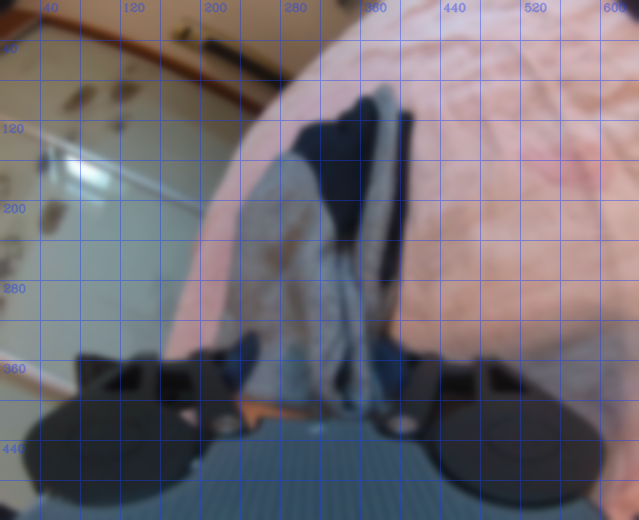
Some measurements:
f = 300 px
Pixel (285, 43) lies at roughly 110.4 centimeters from the camera.
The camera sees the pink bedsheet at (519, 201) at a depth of 11.3 centimeters.
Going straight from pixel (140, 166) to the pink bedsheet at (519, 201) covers 122.4 centimeters.
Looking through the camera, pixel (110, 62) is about 98.3 centimeters away.
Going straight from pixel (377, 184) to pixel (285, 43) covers 137.7 centimeters.
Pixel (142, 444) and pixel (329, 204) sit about 16.4 centimeters from each other.
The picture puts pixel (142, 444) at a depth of 4.6 centimeters.
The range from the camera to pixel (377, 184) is 17.8 centimeters.
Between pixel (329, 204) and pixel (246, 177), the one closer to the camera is pixel (329, 204).
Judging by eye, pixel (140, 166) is 97.7 centimeters from the camera.
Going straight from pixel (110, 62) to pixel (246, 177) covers 135.2 centimeters.
